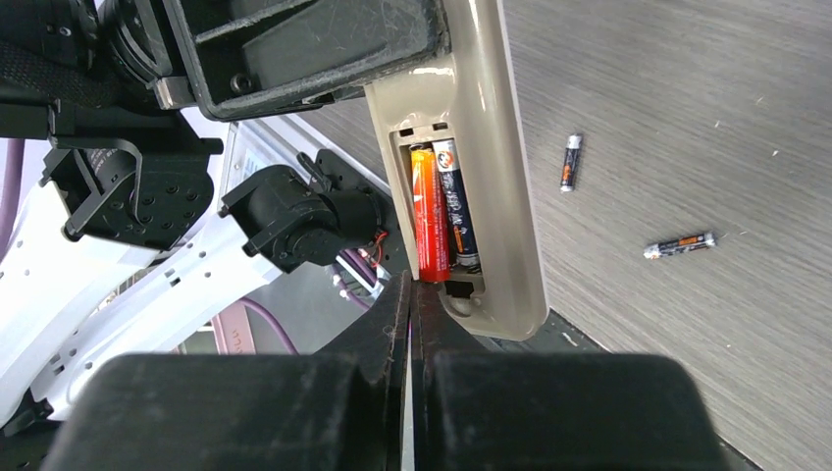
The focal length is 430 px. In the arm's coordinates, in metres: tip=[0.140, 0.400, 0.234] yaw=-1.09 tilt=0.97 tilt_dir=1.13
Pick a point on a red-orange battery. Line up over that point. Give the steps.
Red-orange battery: at (429, 200)
Going straight down, the gripper lands at: (610, 224)
Offset right in the picture ~ 0.013 m (measured parallel to the ground, though from here the point appears left of the landing spot)
Offset up in the picture ~ 0.031 m
Picture right, in the arm's axes = (cos(yaw), sin(yaw)) = (cos(-1.09), sin(-1.09)) = (0.462, -0.887)
Picture up, in the arm's axes = (-sin(yaw), cos(yaw)) = (0.887, 0.462)
Move = offset right * picture right + offset up * picture up = 0.013 * (0.462, -0.887) + 0.031 * (0.887, 0.462) = (0.034, 0.003) m
Goal = tip + move = (0.140, 0.400) + (0.034, 0.003) = (0.174, 0.403) m
Length of the move = sqrt(0.034**2 + 0.003**2) = 0.034 m
Lined up to begin with (within 0.02 m)? 0.034 >= 0.02, so no
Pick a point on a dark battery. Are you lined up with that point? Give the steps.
Dark battery: at (702, 240)
Going straight down, the gripper lands at: (610, 224)
Offset right in the picture ~ 0.059 m
Offset up in the picture ~ -0.004 m
Picture right, in the arm's axes = (cos(yaw), sin(yaw)) = (cos(-1.09), sin(-1.09)) = (0.462, -0.887)
Picture up, in the arm's axes = (-sin(yaw), cos(yaw)) = (0.887, 0.462)
Move = offset right * picture right + offset up * picture up = 0.059 * (0.462, -0.887) + (-0.004) * (0.887, 0.462) = (0.024, -0.054) m
Goal = tip + move = (0.140, 0.400) + (0.024, -0.054) = (0.164, 0.346) m
Length of the move = sqrt(0.024**2 + (-0.054)**2) = 0.059 m
Lined up (within 0.02 m)? 0.059 >= 0.02, so no
